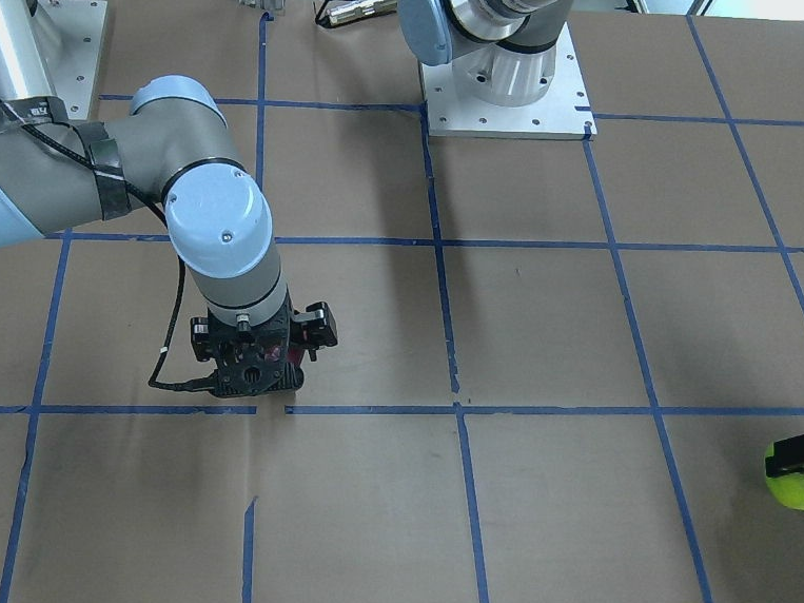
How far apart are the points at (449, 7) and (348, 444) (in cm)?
52.9
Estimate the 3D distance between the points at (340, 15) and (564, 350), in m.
0.640
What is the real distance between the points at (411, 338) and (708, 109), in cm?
64.0
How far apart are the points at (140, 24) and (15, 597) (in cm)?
84.7
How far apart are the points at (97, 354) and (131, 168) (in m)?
0.356
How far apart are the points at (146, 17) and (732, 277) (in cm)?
94.4
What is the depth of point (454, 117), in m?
1.083
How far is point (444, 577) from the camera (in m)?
0.771
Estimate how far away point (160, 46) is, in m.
1.147
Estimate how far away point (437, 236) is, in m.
0.988
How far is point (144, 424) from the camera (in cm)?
83.6
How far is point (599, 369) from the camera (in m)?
0.901
